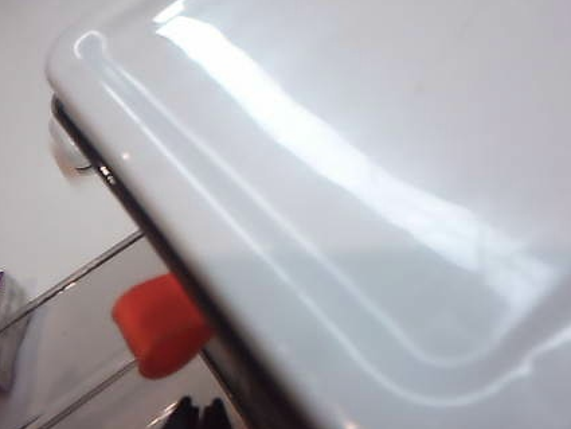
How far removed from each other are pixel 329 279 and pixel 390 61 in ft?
0.16

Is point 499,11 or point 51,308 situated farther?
point 51,308

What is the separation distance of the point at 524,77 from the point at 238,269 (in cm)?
5.2

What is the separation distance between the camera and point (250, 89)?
0.11 meters

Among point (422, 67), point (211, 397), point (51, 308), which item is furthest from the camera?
point (51, 308)

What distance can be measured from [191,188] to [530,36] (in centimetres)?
6.0

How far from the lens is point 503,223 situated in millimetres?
75

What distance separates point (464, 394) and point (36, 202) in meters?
0.35

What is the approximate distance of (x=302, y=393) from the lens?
0.07m

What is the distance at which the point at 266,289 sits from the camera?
7.6cm

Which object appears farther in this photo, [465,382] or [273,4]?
[273,4]

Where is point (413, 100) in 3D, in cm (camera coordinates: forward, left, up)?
(9.6, -2.0, 1.8)

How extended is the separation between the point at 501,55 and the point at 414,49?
0.049 feet

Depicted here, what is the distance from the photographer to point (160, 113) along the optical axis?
110 mm

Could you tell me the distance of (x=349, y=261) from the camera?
0.249ft

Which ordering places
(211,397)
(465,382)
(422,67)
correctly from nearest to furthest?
(465,382), (422,67), (211,397)

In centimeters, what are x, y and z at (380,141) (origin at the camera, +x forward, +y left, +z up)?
(9.1, -1.4, 1.1)

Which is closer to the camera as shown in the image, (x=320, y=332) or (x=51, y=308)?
(x=320, y=332)

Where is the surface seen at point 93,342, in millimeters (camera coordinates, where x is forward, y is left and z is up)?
(286, 90, -60)

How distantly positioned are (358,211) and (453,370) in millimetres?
24

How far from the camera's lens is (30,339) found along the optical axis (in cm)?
29.7

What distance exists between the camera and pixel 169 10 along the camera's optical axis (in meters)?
0.13

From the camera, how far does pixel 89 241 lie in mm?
331
